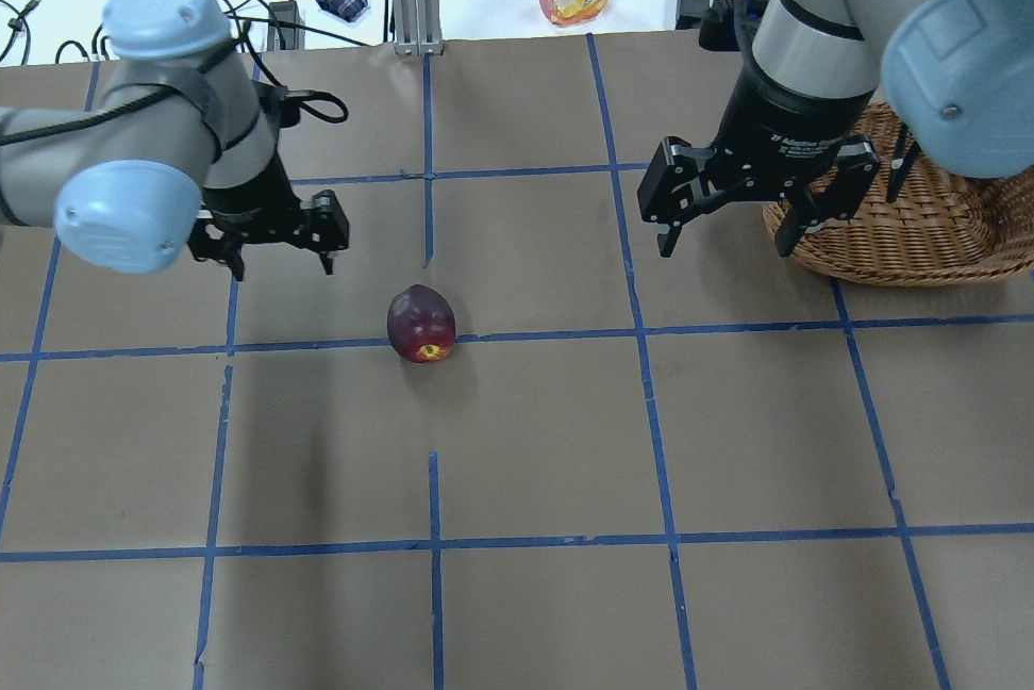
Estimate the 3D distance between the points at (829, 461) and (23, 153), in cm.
80.2
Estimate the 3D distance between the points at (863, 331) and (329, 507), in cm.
64.4
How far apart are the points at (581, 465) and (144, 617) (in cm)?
48.8
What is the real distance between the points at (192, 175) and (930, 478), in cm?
79.6
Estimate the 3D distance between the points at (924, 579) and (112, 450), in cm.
87.0
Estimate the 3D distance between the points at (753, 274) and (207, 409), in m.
0.671
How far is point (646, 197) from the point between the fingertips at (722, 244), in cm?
8.9
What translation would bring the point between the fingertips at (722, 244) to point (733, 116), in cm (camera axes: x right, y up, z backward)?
-4.1, 6.4, 11.6
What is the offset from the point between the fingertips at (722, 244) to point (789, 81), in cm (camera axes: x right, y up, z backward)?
-3.1, 6.8, 16.6
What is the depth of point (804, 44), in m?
0.400
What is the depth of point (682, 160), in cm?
49.5
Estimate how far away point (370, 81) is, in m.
1.052
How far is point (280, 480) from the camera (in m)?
0.825
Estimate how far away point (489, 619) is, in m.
0.751
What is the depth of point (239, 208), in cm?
60.8
